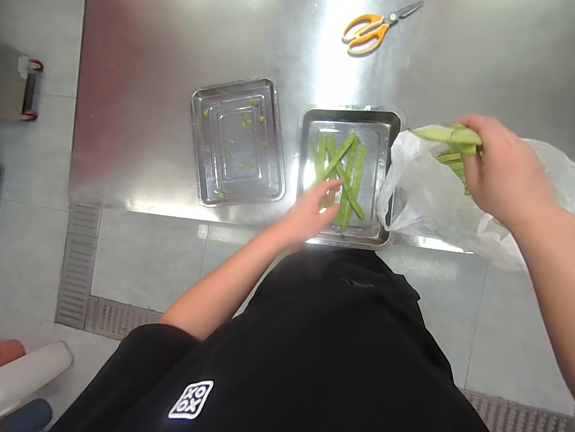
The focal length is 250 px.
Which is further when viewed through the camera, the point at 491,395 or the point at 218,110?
the point at 491,395

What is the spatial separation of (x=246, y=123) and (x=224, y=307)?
1.689 ft

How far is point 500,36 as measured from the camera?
605 mm

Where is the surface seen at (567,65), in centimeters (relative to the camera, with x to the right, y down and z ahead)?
(65.4, -35.0, 57.5)

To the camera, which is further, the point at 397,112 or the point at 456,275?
the point at 456,275

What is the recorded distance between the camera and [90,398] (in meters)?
0.26

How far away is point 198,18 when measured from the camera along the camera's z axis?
723 millimetres

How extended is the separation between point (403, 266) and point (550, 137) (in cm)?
93.8

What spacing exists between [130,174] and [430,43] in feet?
3.07

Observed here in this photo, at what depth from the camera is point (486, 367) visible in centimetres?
132.1

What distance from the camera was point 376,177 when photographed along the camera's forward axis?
648 mm

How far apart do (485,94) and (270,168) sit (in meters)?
0.58

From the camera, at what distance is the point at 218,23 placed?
0.72 m

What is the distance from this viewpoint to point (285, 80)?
686mm

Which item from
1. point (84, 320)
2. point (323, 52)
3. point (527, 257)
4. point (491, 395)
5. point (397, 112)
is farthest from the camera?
point (84, 320)

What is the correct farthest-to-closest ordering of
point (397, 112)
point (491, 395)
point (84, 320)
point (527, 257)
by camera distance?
point (84, 320)
point (491, 395)
point (397, 112)
point (527, 257)

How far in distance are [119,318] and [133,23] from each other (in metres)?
1.89

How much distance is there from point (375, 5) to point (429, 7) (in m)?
0.13

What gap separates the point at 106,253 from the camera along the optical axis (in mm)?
1761

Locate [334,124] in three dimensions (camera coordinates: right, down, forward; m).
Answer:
(0.125, -0.244, 0.662)

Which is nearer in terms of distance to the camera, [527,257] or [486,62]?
[527,257]

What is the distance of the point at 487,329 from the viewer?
1320 mm

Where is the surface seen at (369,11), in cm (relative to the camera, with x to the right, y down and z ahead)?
(21.6, -53.7, 64.6)
